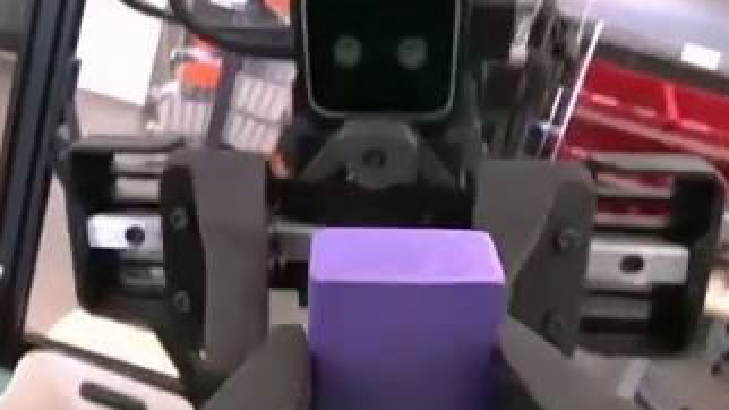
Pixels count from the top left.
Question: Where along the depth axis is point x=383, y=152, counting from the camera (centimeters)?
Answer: About 22 centimetres.

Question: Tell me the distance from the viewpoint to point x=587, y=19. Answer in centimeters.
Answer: About 427 centimetres.

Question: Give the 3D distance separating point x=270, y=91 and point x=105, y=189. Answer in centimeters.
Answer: About 226 centimetres.

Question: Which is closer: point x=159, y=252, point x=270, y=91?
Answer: Point x=159, y=252.

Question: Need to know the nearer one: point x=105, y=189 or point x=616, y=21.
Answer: Point x=105, y=189.

